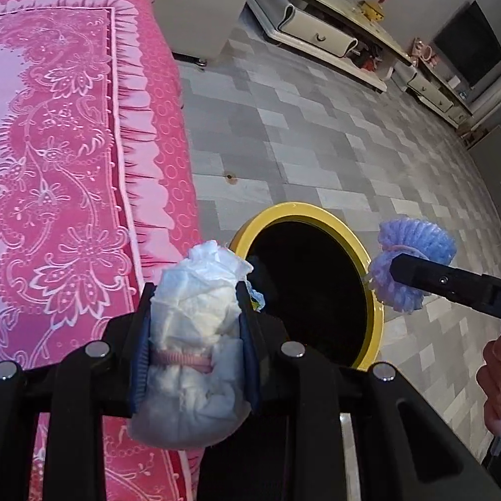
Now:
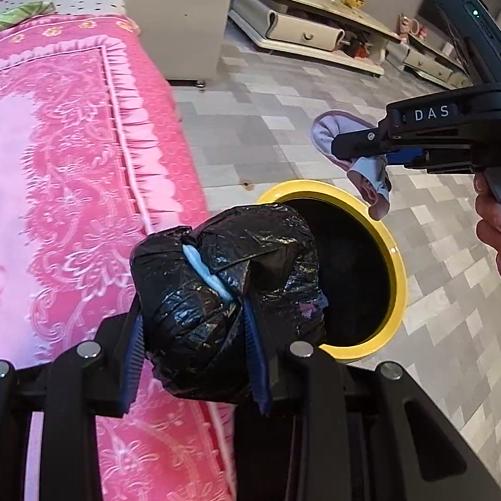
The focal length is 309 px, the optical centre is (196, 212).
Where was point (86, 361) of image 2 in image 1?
on the gripper
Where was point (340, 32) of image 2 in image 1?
[353, 41]
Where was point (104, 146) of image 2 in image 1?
[95, 131]
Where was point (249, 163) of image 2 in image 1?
[236, 155]
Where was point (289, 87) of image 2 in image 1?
[290, 84]
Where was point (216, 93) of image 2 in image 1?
[216, 76]
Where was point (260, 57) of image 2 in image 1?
[267, 47]
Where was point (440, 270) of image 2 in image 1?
hidden
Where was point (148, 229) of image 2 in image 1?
[133, 249]
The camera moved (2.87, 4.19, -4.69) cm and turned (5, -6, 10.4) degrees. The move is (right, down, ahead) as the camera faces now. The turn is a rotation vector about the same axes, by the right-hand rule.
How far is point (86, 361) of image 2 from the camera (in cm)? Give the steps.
In image 1: it moves with the camera, so can't triangulate
Depth by eye ≈ 6.8 cm
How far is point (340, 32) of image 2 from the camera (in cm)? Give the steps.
In image 1: (353, 41)
Lens distortion: too large to triangulate
Depth by eye ≈ 176.0 cm
